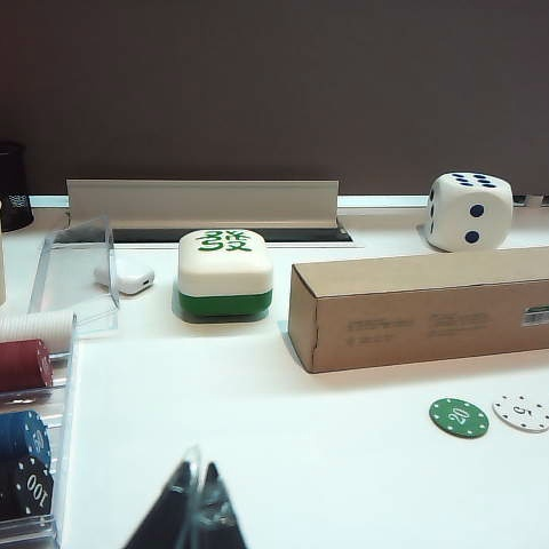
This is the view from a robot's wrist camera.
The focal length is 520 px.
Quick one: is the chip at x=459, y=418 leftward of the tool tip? no
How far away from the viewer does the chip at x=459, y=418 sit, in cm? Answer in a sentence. The chip at x=459, y=418 sits 36.1 cm from the camera.
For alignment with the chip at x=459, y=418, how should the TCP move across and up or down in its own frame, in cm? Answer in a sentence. To center the chip at x=459, y=418 on the tool axis, the gripper moves 15.4 cm right and 18.1 cm down.
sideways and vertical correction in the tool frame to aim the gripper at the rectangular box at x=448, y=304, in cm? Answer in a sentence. In the gripper's own frame, pointing the fingers straight at the rectangular box at x=448, y=304 calls for a shift of 16.4 cm right and 13.7 cm down.
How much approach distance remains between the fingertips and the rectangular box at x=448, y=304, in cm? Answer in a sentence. Only counting the approach direction, the rectangular box at x=448, y=304 is forward of the fingertip plane by 28.1 cm.
